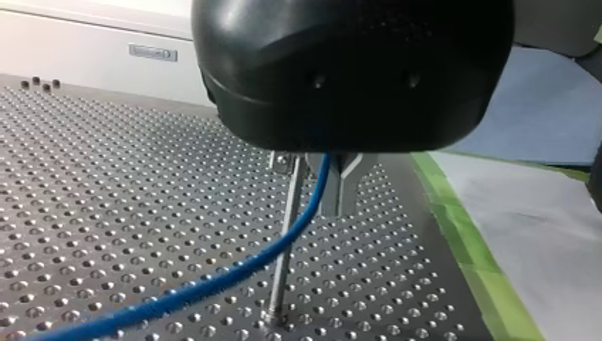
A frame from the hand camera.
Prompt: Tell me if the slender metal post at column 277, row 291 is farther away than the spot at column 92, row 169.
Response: no

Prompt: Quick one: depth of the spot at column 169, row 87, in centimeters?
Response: about 112.4 centimeters

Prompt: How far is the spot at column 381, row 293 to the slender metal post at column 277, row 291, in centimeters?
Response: about 9.7 centimeters

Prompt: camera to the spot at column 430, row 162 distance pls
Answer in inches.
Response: about 24.7 inches

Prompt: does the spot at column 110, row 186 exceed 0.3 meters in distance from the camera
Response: yes

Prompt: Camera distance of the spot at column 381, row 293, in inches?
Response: about 13.0 inches

